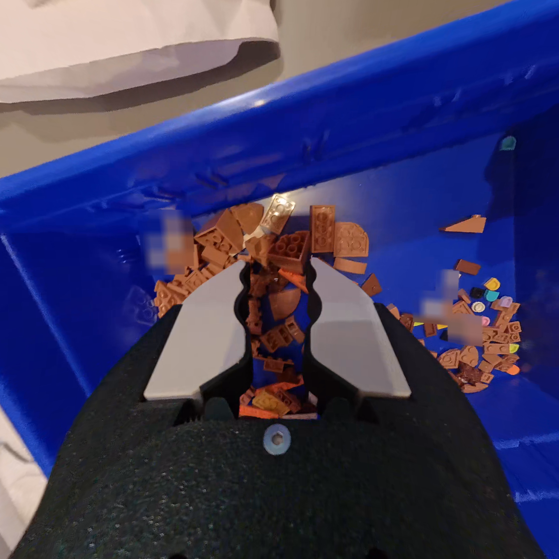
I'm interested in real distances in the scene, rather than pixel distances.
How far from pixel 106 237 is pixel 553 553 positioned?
0.280m

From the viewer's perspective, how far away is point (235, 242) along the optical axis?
158mm

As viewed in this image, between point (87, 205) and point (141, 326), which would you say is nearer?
point (87, 205)

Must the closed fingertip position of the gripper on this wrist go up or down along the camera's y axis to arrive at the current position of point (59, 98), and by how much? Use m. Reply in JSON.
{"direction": "up", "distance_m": 0.103}

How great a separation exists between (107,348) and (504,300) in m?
0.264

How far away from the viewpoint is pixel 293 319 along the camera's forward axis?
0.177 metres

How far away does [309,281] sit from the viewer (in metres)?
0.124

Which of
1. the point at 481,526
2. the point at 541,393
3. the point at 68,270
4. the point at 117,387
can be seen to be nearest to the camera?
the point at 481,526

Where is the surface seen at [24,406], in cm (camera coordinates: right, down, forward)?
(-10.5, 5.2, 9.7)

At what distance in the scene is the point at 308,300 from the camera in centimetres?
10.8

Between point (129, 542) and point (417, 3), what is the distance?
24.4 centimetres

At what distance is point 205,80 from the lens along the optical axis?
0.149 metres

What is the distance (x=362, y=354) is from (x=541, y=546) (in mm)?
142

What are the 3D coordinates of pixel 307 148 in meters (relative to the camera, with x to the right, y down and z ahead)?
(0.011, -0.054, 0.097)

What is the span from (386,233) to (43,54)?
221 mm

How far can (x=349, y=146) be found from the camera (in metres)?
0.108

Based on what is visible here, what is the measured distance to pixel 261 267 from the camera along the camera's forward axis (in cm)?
17.3

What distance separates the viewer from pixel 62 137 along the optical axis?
0.161m

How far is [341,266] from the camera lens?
164 millimetres

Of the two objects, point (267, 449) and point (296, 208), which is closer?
point (267, 449)

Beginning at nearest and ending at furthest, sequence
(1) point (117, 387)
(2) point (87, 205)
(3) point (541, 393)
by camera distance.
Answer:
(1) point (117, 387) < (2) point (87, 205) < (3) point (541, 393)

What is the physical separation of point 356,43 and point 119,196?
0.526 feet

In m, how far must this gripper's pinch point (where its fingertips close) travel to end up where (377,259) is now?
0.076

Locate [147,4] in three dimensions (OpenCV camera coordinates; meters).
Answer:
(-0.064, -0.133, 0.113)

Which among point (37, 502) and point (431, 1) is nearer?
point (431, 1)

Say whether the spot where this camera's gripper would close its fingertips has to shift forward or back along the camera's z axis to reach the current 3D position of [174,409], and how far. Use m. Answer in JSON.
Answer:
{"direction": "back", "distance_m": 0.085}

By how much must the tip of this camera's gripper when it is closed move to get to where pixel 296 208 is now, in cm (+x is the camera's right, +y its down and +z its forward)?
(1.3, -4.0, 2.0)
